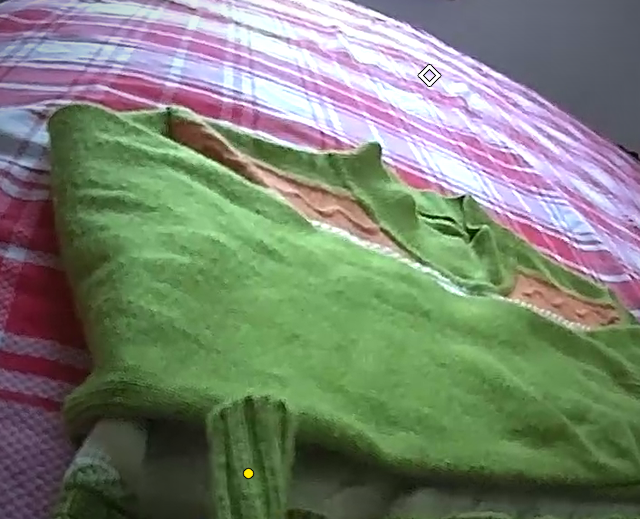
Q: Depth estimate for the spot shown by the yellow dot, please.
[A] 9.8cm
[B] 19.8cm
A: [A] 9.8cm
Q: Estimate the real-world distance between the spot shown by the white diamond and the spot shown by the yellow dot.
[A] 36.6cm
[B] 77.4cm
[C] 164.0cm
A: [B] 77.4cm
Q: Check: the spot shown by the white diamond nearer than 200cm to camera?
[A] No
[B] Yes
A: [B] Yes
